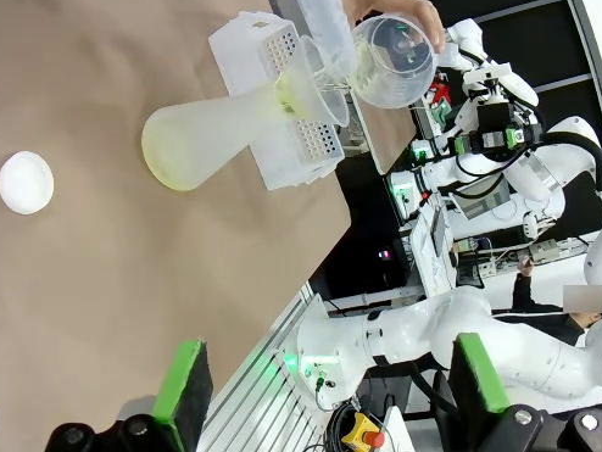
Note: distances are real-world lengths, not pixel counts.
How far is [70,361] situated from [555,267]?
504.5cm

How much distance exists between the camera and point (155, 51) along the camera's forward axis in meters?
0.532

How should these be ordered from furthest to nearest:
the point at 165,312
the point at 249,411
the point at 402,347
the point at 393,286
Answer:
the point at 393,286 > the point at 402,347 > the point at 249,411 > the point at 165,312

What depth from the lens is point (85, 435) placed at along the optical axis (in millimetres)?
92

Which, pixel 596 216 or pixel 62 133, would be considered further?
pixel 596 216

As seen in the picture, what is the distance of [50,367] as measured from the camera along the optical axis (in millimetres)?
313

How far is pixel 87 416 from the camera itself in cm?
32.8

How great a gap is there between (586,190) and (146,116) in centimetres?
508.0

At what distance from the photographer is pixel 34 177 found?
1.101 feet

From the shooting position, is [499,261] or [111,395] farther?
[499,261]

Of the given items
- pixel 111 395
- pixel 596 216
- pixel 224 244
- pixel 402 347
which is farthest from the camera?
pixel 596 216

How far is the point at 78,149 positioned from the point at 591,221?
5.348 m

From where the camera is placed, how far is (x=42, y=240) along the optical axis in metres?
0.338

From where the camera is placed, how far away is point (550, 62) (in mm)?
3944

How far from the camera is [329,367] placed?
86.6 centimetres

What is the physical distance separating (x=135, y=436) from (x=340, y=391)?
0.872 metres

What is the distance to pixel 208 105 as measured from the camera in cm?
45.3

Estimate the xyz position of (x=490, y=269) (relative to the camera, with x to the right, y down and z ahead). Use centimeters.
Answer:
(213.4, 50.0, 465.2)

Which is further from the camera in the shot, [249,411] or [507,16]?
[507,16]

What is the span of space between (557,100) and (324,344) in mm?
4475

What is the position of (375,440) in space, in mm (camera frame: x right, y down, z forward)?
(167, 497, 927)

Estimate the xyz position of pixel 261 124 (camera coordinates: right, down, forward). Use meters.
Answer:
(-0.042, -0.104, 0.447)

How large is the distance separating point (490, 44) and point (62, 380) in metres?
4.858
